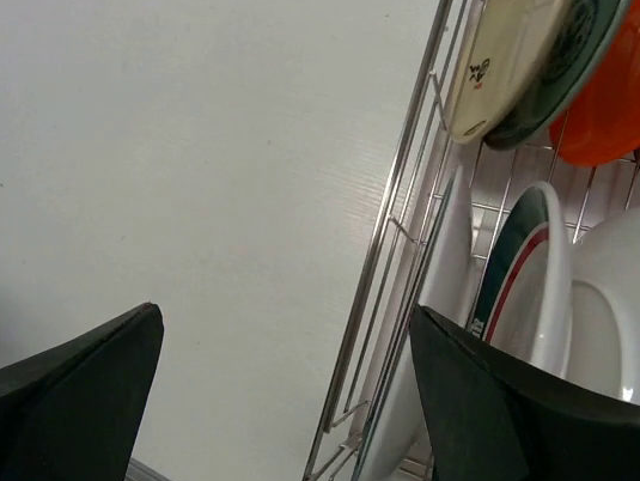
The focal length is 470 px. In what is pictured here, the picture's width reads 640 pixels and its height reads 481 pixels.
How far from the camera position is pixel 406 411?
184mm

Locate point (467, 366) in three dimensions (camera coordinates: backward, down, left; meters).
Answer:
(-0.098, 0.027, -0.031)

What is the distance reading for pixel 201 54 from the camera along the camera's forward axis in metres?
0.499

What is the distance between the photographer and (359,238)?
0.417 m

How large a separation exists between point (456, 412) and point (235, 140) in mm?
407

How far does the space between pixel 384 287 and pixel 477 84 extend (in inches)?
6.89

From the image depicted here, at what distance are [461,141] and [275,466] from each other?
1.024 ft

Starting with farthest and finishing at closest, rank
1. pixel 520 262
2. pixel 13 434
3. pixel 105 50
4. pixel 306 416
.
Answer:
pixel 105 50 → pixel 306 416 → pixel 520 262 → pixel 13 434

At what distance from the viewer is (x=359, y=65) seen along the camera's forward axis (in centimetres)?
44.3

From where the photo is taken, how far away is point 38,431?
0.077 metres

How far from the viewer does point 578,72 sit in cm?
24.5

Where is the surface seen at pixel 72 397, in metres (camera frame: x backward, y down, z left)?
(-0.088, 0.031, 0.049)

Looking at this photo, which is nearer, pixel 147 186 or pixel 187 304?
pixel 187 304

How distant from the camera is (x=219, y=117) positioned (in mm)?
479

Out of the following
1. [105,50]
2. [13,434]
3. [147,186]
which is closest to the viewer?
[13,434]

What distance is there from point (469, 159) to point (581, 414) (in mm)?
349

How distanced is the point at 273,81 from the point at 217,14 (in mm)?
109

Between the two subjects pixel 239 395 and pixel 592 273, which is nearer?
pixel 592 273

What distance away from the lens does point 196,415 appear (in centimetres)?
43.8

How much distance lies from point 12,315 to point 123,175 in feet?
0.704

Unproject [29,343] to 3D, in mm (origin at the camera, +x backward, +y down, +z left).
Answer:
(-513, 117, 330)

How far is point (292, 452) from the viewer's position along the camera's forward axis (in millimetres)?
405

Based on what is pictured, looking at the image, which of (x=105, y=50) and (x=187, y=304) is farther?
(x=105, y=50)
